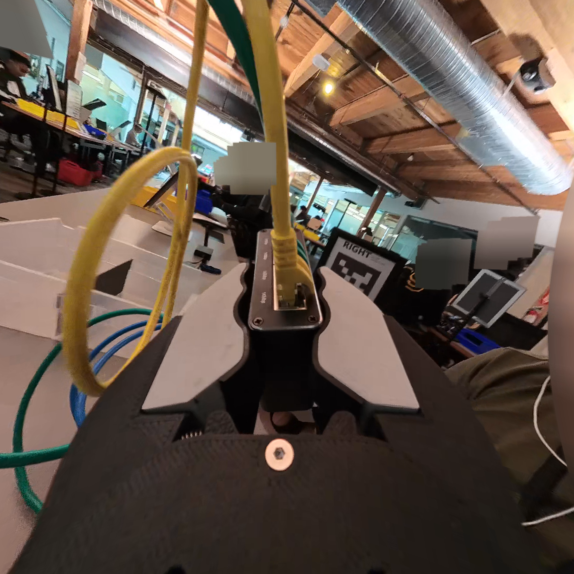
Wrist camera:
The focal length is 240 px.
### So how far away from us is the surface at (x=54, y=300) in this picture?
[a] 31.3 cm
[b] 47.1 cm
a

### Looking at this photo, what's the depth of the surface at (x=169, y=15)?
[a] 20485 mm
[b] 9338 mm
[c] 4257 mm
c

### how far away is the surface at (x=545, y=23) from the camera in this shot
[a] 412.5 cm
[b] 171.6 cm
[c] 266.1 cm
b

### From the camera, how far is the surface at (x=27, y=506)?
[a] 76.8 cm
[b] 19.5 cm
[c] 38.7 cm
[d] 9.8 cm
b

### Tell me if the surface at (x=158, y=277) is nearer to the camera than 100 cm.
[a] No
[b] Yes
b

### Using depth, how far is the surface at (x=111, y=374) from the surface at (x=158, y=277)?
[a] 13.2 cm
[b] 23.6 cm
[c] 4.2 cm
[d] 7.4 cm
b

